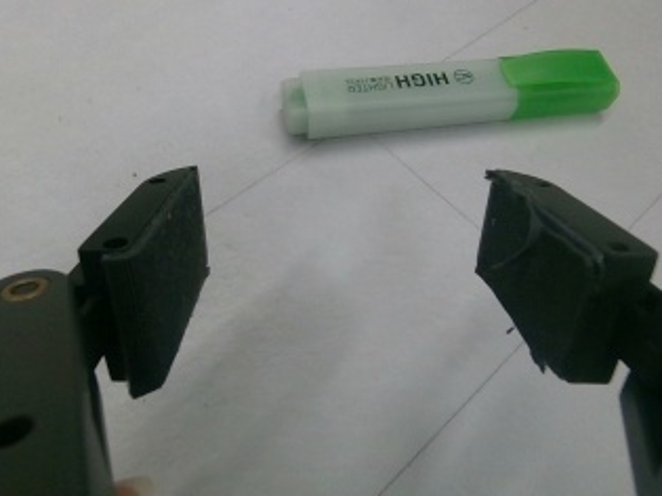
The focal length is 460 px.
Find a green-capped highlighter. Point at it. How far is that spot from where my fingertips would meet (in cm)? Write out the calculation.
Where the fingertips would meet: at (333, 224), depth ≈ 10.8 cm
Green-capped highlighter: at (549, 83), depth ≈ 16.2 cm
Forward = object depth - fingertip depth = 16.2 - 10.8 = 5.4 cm
Right of the fingertips ≈ 7.9 cm
Down from the fingertips ≈ -5.3 cm
Distance = √(forward² + right² + down²) = √(5.4² + 7.9² + (-5.3)²) = 10.9 cm
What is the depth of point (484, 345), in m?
0.130
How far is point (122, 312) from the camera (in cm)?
7.8
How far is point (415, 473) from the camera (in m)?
0.114
